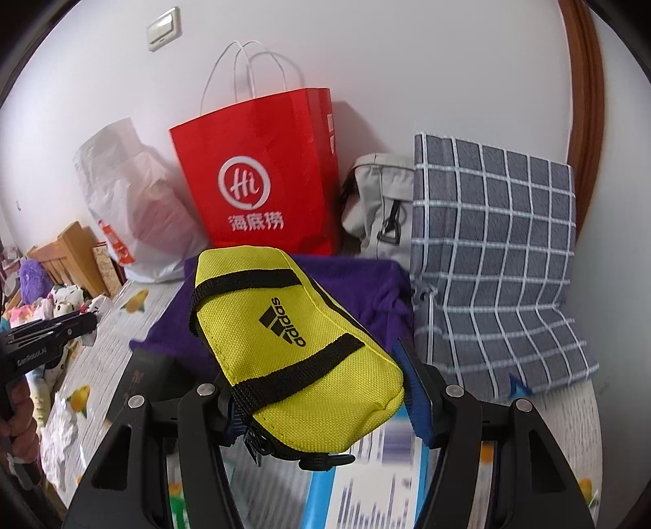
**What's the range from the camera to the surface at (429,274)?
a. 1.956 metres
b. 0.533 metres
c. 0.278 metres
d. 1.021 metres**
c

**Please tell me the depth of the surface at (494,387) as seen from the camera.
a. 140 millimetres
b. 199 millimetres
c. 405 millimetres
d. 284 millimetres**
b

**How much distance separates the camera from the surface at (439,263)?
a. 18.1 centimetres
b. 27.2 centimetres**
b

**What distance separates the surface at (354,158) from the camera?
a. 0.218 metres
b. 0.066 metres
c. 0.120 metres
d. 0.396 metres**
d

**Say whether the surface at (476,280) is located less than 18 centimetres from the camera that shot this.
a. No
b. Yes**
a

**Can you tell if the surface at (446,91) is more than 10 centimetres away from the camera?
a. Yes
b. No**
a

